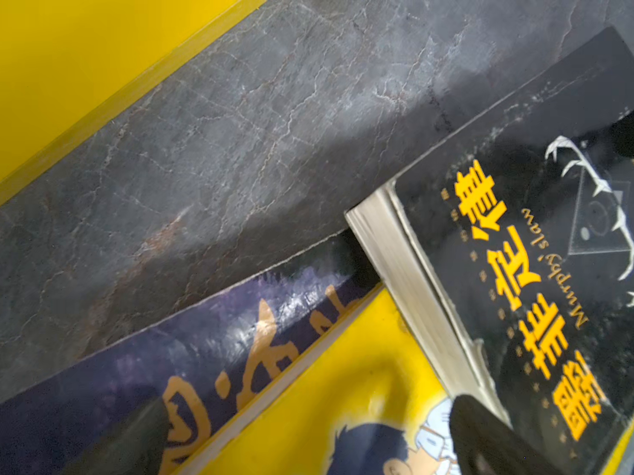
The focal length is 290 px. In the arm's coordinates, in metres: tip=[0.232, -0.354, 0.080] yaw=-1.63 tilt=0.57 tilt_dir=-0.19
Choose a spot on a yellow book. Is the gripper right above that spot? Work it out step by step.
Yellow book: at (288, 442)
Where the gripper would land: (299, 413)
Error right in the image ≈ -0.005 m
Error up in the image ≈ -0.007 m
Image right, in the arm's axes = (cos(yaw), sin(yaw)) = (cos(-1.63), sin(-1.63)) = (-0.059, -0.998)
Image up, in the arm's axes = (-sin(yaw), cos(yaw)) = (0.998, -0.059)
Move = error right × image right + error up × image up = -0.005 × (-0.059, -0.998) + (-0.007) × (0.998, -0.059) = (-0.007, 0.005) m
Goal = tip + move = (0.232, -0.354) + (-0.007, 0.005) = (0.225, -0.349) m
Length of the move = √((-0.007)² + 0.005²) = 0.009 m
Lined up (within 0.02 m)? 0.009 < 0.02, so yes
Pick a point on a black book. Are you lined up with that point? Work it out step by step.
Black book: at (553, 265)
Where the gripper would land: (299, 413)
Error right in the image ≈ 0.113 m
Error up in the image ≈ 0.047 m
Image right, in the arm's axes = (cos(yaw), sin(yaw)) = (cos(-1.63), sin(-1.63)) = (-0.059, -0.998)
Image up, in the arm's axes = (-sin(yaw), cos(yaw)) = (0.998, -0.059)
Move = error right × image right + error up × image up = 0.113 × (-0.059, -0.998) + 0.047 × (0.998, -0.059) = (0.040, -0.116) m
Goal = tip + move = (0.232, -0.354) + (0.040, -0.116) = (0.272, -0.470) m
Length of the move = √(0.040² + (-0.116)²) = 0.123 m
Lined up (within 0.02 m)? 0.123 ≥ 0.02, so no
